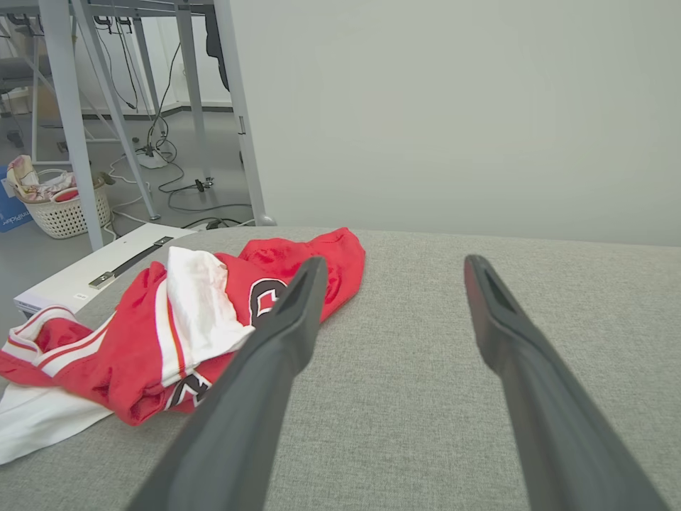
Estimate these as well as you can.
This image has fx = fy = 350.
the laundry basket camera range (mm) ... 1201
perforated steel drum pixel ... no perforated steel drum visible
